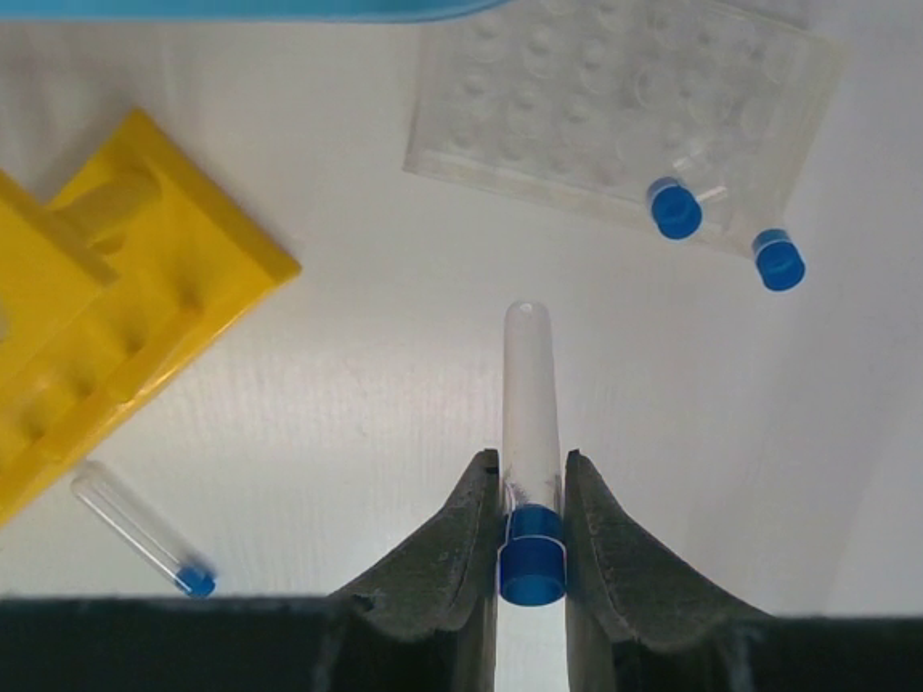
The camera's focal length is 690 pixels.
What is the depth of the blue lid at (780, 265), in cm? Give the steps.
Actual size ≈ 1.8 cm
Endpoints: (766, 232), (790, 288)
Size in the image = sqrt((790 - 766)^2 + (288 - 232)^2) = 61 px
Distance = focal length * actual size / size in the image = 690 * 1.8 / 61 = 20.4 cm
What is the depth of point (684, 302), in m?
0.30
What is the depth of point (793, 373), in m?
0.32
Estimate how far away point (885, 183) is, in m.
0.28
